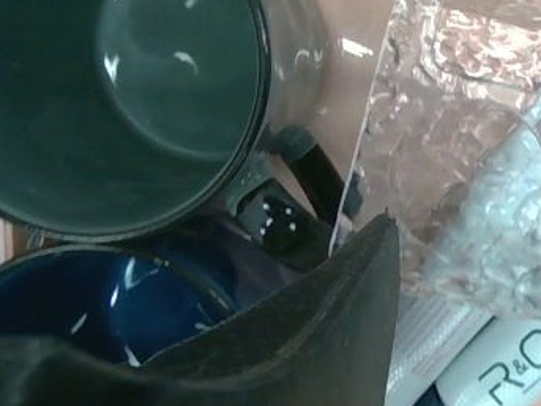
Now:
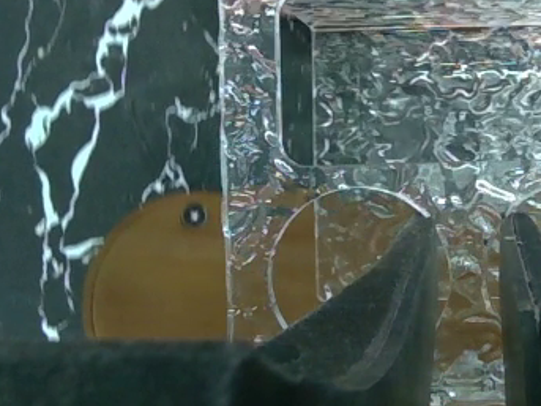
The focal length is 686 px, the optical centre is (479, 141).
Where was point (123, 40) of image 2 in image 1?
out of view
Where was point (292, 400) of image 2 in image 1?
on the gripper
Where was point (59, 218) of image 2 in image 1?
out of view
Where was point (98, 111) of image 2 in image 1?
out of view
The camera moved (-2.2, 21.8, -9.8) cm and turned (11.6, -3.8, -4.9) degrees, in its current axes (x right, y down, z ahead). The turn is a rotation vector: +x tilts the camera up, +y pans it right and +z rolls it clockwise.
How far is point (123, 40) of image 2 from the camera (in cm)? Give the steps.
Same point in image 1: out of view, so can't triangulate
Estimated depth ≈ 34.3 cm
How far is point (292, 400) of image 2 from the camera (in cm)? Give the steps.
Same point in image 1: it moves with the camera, so can't triangulate
Estimated depth ≈ 4.0 cm
